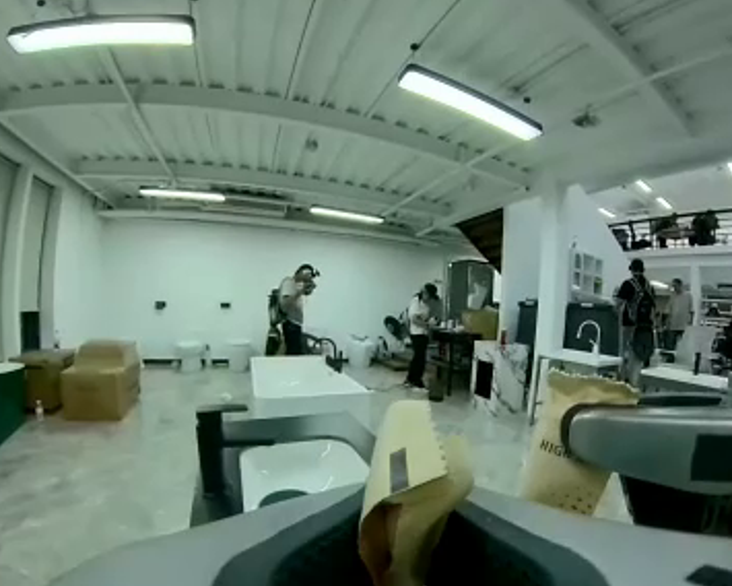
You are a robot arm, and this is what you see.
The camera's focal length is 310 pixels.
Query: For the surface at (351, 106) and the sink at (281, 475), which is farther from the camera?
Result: surface at (351, 106)
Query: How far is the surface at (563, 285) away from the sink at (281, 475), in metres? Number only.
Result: 3.86
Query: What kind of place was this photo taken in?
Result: A large indoor room with white walls
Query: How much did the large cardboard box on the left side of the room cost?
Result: The photo can't tell you that.
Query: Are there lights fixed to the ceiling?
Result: Yes, there are.
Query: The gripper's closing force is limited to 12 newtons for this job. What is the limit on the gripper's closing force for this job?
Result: 12 newtons
